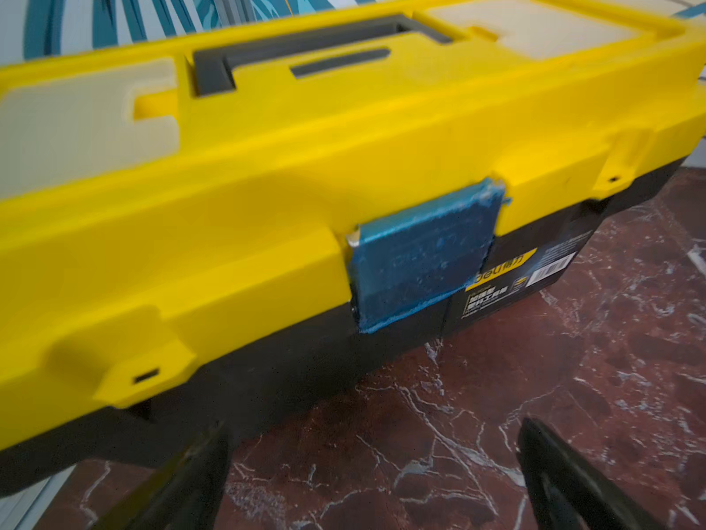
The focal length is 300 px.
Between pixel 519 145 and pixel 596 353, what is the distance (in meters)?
0.196

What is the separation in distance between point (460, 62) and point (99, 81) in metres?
0.156

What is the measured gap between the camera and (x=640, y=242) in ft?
0.908

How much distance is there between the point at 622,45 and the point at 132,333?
22.1 cm

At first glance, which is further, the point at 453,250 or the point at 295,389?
the point at 295,389

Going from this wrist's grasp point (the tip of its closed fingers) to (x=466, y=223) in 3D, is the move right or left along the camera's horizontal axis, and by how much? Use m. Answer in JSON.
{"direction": "right", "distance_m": 0.035}

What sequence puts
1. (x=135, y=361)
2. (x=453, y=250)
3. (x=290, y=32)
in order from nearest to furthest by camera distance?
(x=135, y=361) < (x=453, y=250) < (x=290, y=32)

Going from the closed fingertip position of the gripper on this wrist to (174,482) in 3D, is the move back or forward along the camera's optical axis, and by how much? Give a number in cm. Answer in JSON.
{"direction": "back", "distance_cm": 2.3}

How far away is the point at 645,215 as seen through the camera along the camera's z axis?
29.8 cm

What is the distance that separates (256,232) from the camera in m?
0.091

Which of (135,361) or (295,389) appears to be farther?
(295,389)

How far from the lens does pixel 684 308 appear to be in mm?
231

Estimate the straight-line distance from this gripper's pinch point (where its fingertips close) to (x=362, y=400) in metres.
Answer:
0.127

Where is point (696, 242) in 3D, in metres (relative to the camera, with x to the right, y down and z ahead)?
(0.342, -0.021, 0.270)

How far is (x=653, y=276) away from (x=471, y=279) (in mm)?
247

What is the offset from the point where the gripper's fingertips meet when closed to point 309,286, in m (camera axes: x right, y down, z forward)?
(-0.021, -0.043, 0.004)

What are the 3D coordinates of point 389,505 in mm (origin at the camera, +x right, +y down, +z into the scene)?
(23, 136, 178)

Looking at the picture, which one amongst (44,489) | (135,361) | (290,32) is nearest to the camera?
(135,361)

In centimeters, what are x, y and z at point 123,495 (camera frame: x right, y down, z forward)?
(-14.3, 13.5, 19.7)

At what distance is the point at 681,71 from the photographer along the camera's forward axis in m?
0.122

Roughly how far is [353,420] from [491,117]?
0.190 metres

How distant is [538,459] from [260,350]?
95 mm

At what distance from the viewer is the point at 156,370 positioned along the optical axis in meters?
0.097

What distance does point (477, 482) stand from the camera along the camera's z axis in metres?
0.179

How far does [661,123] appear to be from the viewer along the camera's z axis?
0.405 ft

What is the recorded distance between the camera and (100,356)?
0.291 ft
